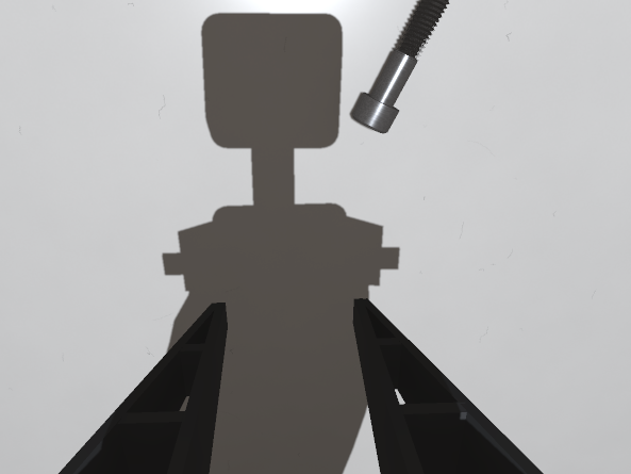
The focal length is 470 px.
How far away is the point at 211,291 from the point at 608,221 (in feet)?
0.593

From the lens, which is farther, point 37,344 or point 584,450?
point 584,450

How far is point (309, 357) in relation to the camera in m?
0.240

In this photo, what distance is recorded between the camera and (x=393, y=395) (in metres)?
0.075

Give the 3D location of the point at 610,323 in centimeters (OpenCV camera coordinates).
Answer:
(14.4, 4.2, 24.1)

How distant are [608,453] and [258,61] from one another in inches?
11.23

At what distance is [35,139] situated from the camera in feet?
0.606

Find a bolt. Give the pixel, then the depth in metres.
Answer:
(403, 60), 0.168 metres

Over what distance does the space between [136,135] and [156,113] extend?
0.013 metres

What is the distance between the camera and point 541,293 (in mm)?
231

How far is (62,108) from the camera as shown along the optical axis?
18.0cm

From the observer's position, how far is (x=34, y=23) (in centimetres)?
16.6

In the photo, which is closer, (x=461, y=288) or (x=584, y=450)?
(x=461, y=288)

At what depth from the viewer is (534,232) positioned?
21.6cm

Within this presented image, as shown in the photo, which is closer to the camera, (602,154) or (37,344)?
(602,154)

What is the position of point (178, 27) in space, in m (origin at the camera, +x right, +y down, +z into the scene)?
(-0.051, -0.077, 0.170)

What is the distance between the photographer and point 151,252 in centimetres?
21.0
